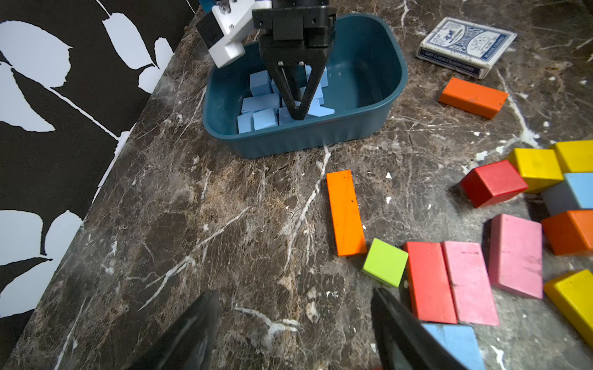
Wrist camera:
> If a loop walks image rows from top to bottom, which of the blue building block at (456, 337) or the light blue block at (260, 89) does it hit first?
the light blue block
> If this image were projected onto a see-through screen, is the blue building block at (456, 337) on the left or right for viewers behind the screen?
left
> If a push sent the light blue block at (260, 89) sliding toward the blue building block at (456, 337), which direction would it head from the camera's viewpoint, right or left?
right
